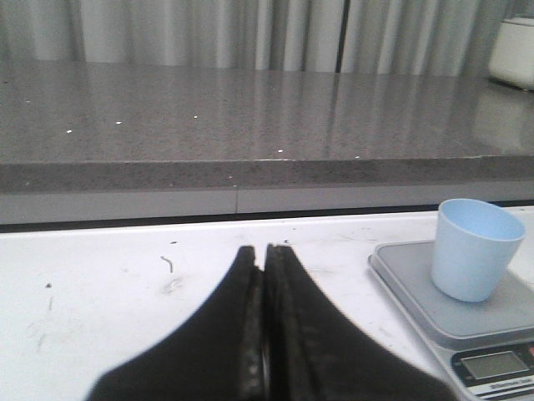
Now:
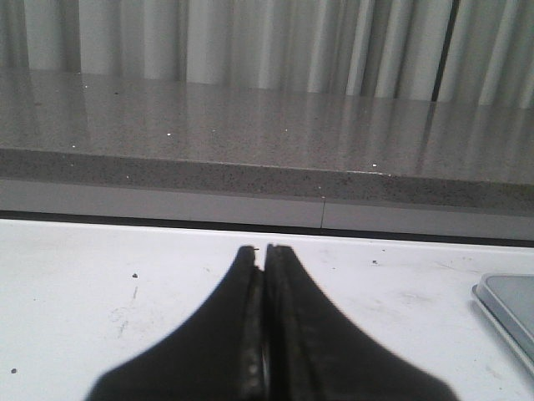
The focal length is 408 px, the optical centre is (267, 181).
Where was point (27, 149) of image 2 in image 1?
out of view
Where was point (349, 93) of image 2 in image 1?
[258, 68]
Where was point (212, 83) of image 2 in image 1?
[115, 61]
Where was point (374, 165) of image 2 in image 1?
[280, 151]
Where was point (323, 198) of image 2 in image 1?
[234, 186]
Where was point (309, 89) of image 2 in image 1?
[219, 65]
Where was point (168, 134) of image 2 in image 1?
[68, 131]
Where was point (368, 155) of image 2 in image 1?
[275, 140]
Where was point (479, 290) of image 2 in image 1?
[373, 259]
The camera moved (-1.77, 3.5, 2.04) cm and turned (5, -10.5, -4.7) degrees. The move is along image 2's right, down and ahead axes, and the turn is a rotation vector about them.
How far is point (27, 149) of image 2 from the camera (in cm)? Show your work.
In image 1: out of view, so can't triangulate
Depth by eye ≈ 51.0 cm
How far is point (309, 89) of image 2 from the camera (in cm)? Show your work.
In image 1: (219, 65)
Lens distortion: small
Without the rotation = (219, 65) rotated by (-5, 10.5, 4.7) degrees = (302, 103)
Parallax in y = 103 - 89 = 14 px
Pixels from centre = 103 - 181 = -78 px
Depth = (focal length * move down - pixels from centre * move ahead) / parallax = (408 * 3.5 - (-78) * 2.04) / 14 = (1428 - (-159.12)) / 14 = 1587.12 / 14 = 113.4 cm
